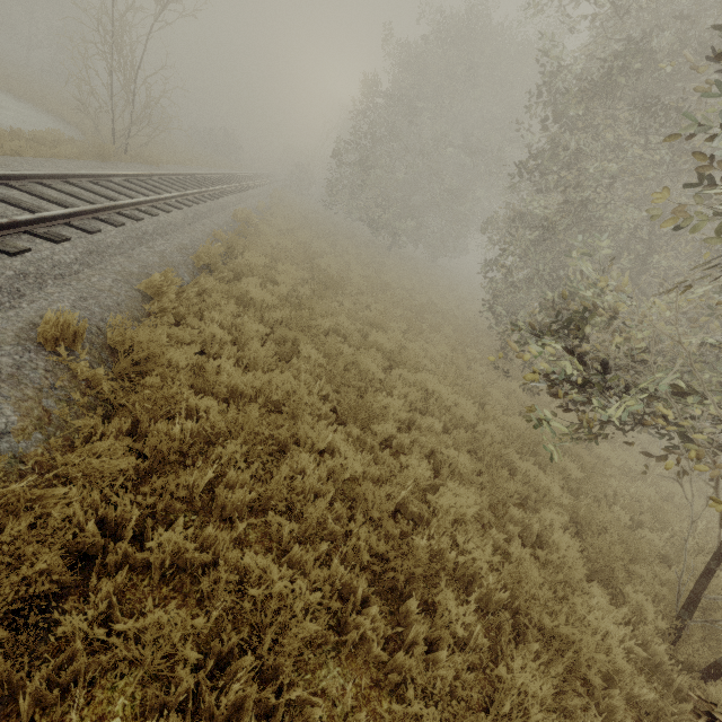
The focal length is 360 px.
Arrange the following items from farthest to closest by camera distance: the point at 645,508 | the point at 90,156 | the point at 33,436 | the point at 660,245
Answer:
1. the point at 90,156
2. the point at 660,245
3. the point at 645,508
4. the point at 33,436

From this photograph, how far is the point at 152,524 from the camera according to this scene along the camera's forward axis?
3.34 metres

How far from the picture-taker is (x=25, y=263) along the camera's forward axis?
4.95 m

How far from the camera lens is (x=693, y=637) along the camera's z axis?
4.29 metres

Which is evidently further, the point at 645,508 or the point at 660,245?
the point at 660,245

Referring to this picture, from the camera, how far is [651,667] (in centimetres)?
424

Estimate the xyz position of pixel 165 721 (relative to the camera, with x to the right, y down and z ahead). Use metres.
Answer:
(-1.13, 2.08, 2.08)

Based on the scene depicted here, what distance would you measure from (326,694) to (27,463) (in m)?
3.13

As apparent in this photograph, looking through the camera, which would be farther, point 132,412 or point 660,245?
point 660,245

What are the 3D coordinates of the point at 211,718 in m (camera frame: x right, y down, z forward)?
(-0.96, 2.29, 2.31)

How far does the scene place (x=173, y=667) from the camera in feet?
8.36

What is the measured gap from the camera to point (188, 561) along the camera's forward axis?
3.01 meters

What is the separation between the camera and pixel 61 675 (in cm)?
217

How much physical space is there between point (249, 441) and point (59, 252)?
4490 mm

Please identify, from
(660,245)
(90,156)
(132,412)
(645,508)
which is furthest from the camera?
(90,156)

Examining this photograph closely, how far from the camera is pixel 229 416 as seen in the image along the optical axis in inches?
180

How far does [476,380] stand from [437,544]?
6275 millimetres

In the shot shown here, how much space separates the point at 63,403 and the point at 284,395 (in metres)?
2.60

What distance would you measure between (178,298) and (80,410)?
346 centimetres

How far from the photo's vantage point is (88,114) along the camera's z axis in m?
15.1

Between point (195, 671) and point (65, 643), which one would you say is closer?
point (65, 643)
